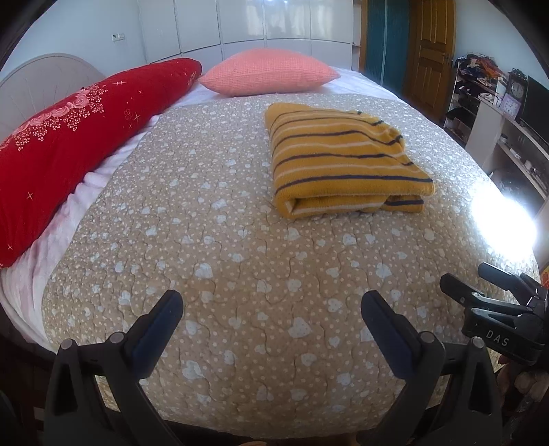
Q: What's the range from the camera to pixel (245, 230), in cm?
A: 22.4cm
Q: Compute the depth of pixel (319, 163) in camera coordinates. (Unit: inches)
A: 8.1in
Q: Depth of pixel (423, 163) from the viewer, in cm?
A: 30.1cm
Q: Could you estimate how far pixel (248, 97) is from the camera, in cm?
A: 52.7cm
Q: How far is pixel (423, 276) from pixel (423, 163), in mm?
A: 246mm
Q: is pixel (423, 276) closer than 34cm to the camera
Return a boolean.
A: true
